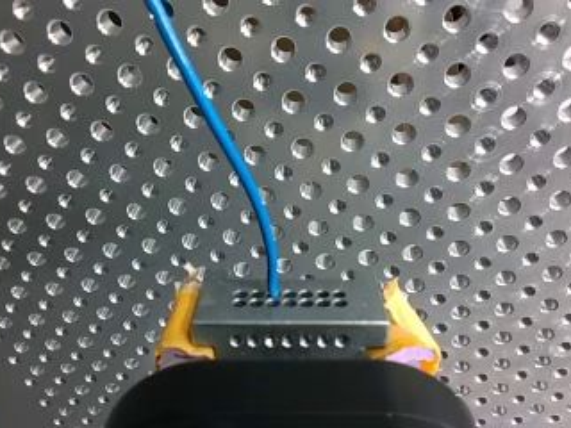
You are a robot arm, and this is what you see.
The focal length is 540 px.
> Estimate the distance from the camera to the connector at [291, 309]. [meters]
It's about 0.116m away.
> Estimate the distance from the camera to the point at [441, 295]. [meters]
It's about 0.258m away.
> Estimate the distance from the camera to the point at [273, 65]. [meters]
It's about 0.200m away.
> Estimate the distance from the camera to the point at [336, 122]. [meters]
It's about 0.211m away.
